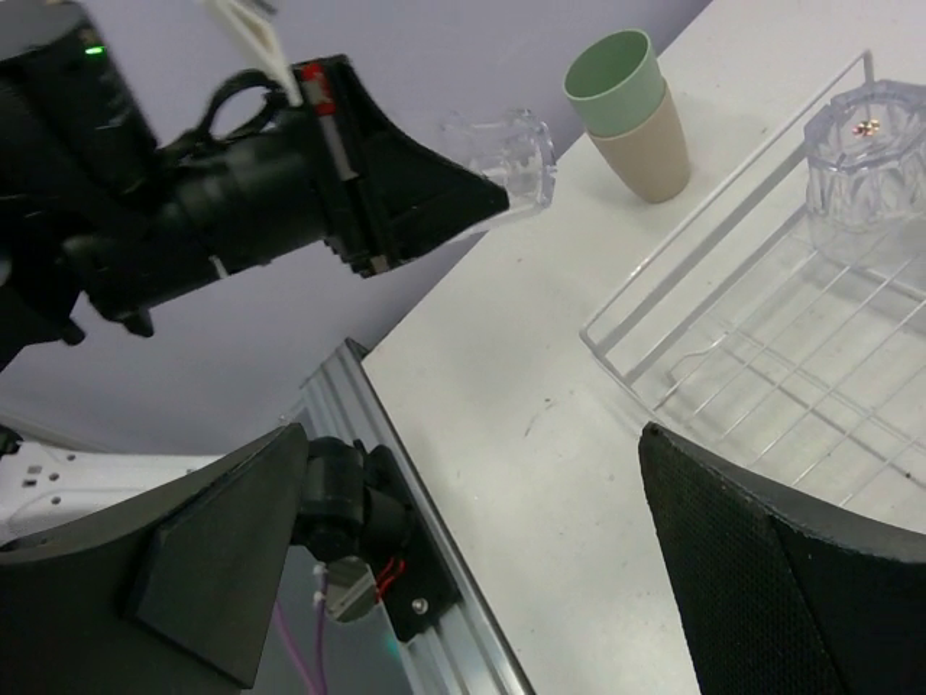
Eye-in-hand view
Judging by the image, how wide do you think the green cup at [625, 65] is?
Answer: 2.8 in
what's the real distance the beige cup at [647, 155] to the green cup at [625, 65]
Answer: 3.1 in
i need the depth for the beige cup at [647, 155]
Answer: 20.0 in
